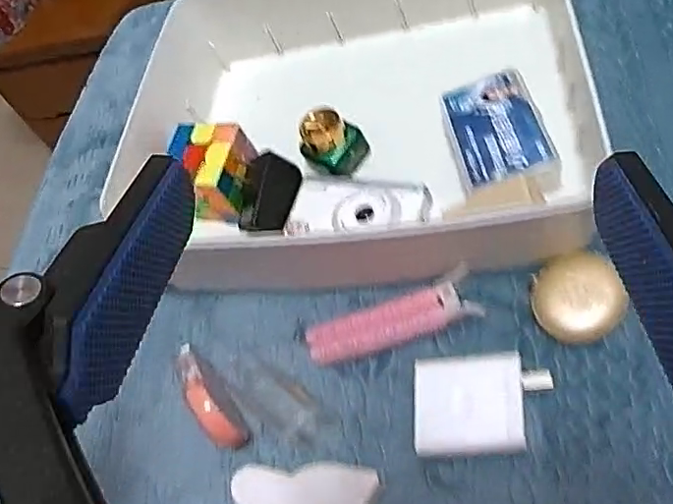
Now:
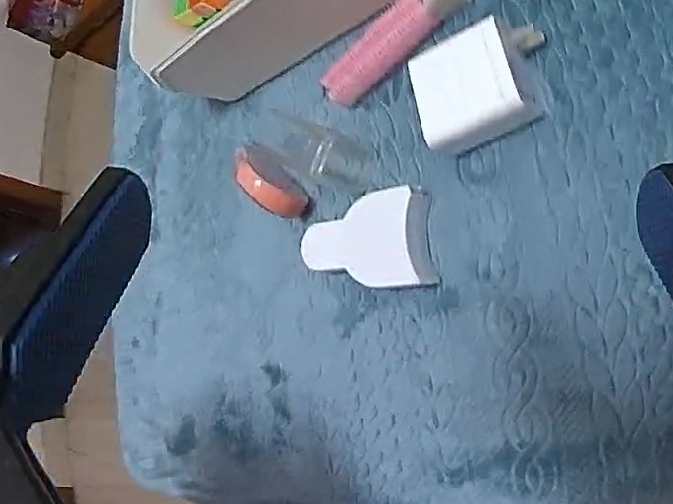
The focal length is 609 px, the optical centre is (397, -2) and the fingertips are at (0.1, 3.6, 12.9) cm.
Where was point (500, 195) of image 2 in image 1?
out of view
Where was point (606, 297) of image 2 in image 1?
out of view
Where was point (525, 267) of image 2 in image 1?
out of view
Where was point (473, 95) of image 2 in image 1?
[477, 424]
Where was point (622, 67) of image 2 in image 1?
[614, 430]
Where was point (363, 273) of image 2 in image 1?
out of view
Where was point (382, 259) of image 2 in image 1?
out of view
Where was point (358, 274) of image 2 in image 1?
out of view
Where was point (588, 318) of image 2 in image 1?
out of view
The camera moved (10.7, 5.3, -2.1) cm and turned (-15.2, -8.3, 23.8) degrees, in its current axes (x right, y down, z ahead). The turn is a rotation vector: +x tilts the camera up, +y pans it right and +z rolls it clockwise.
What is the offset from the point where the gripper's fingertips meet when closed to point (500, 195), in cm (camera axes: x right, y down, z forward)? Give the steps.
Match in image 1: out of view, so can't triangulate
Estimated depth ≈ 29.4 cm
Right of the camera ≈ 5.2 cm
Down from the camera ≈ 10.0 cm
From the fingertips = (right, down, depth) - fingertips = (5.2, 10.0, 29.4) - (0.1, 3.6, 12.9) = (5.1, 6.4, 16.5) cm
Between the fingers? no
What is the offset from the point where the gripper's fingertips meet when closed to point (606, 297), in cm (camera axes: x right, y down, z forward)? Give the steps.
Match in image 1: out of view, so can't triangulate
Estimated depth ≈ 23.8 cm
Right of the camera ≈ 9.4 cm
Down from the camera ≈ 13.4 cm
From the fingertips = (right, down, depth) - fingertips = (9.4, 13.4, 23.8) - (0.1, 3.6, 12.9) = (9.3, 9.8, 10.9) cm
Between the fingers? no
